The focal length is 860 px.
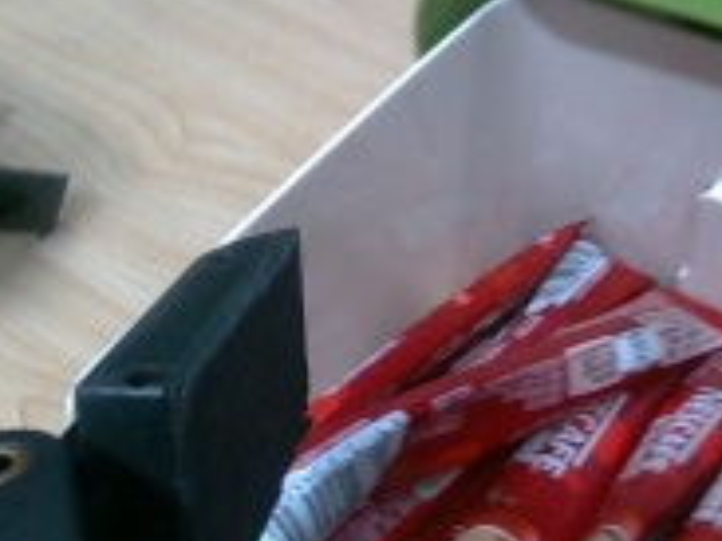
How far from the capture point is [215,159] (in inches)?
14.34

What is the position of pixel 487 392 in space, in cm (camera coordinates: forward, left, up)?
(17.6, -2.6, -2.5)

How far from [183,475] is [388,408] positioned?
0.108 metres

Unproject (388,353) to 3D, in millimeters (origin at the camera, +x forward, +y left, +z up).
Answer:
(193, -7, -18)

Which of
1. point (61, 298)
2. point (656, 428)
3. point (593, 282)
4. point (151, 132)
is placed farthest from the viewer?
point (151, 132)

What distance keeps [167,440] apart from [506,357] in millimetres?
122

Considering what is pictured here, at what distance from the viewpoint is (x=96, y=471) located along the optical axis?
0.072 meters

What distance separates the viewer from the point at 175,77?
409 mm

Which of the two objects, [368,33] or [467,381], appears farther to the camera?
[368,33]

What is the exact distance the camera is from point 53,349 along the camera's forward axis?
0.316 metres

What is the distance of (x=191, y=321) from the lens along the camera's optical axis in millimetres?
80

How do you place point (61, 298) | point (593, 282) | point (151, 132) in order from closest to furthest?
point (593, 282) → point (61, 298) → point (151, 132)

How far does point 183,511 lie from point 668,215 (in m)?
0.165

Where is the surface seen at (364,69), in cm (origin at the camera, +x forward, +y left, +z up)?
(38.0, -0.3, 8.9)

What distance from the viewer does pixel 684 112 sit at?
180mm

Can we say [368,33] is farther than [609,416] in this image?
Yes

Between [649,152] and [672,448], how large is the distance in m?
0.070

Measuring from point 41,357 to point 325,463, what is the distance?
0.179 metres

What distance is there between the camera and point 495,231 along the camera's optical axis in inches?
8.87

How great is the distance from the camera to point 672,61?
0.567 feet

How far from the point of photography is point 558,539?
0.156 metres

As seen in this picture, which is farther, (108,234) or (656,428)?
(108,234)

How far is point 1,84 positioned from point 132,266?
0.158 m
